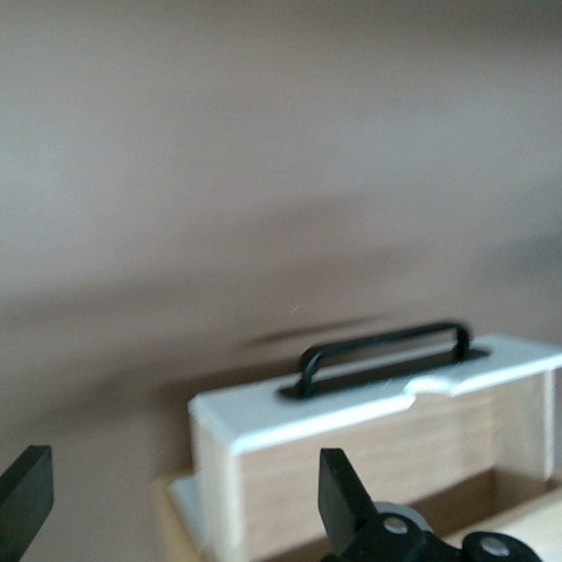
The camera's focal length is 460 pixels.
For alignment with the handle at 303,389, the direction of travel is right.
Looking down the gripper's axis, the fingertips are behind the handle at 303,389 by 17.4cm.
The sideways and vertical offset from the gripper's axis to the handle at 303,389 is 7.6cm to the right and 3.0cm down.
